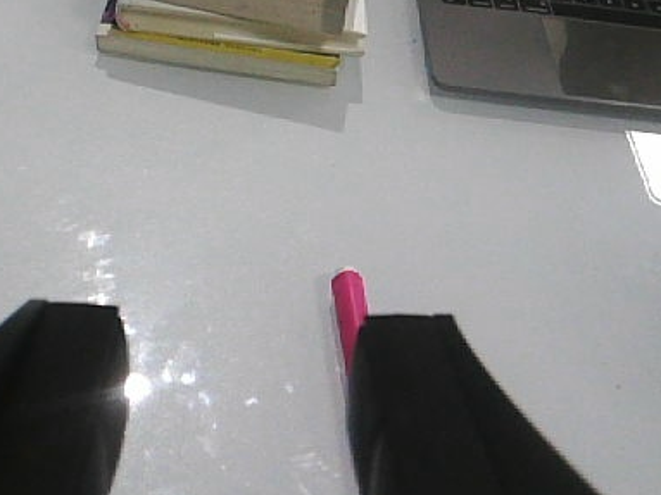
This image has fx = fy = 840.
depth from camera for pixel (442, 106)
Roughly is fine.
541 millimeters.
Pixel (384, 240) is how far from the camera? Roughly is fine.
460 millimeters.
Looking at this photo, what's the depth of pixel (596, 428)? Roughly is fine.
411 millimeters.
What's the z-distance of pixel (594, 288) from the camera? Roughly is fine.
466 millimeters.
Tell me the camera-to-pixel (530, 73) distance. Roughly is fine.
563 millimeters.
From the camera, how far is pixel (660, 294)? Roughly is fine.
473 millimeters.
